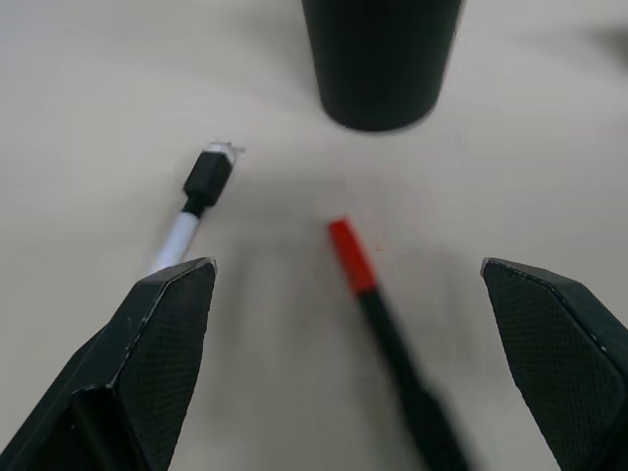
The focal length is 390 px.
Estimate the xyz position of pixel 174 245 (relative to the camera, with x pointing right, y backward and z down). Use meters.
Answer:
(-0.052, -0.144, 0.003)

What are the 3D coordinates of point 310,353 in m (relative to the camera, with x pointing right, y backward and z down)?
(-0.001, -0.121, 0.037)

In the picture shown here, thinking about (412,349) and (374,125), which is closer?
(412,349)

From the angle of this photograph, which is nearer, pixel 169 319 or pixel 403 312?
pixel 169 319

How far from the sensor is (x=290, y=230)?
0.149m

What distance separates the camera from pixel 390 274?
133 mm

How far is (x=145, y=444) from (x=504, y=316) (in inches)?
3.16

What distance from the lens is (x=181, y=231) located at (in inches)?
5.80

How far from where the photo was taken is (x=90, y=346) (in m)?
0.062

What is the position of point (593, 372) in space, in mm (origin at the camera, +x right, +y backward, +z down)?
(45, -61, 22)

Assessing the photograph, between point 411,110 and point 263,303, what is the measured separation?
0.337 feet

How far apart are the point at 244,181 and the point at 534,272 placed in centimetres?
11.8

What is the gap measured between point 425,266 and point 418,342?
0.027 m

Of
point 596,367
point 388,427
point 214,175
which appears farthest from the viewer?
point 214,175

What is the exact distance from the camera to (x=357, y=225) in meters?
0.146

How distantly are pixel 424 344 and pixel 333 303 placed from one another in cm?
3.2

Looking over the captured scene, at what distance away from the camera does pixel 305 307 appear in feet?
0.429

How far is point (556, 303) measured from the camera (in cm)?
7.0

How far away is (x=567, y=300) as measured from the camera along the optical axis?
70 mm

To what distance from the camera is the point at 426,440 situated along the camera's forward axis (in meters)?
0.099

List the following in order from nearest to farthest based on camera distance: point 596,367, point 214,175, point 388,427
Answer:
point 596,367 → point 388,427 → point 214,175

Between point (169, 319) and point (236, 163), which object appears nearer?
point (169, 319)
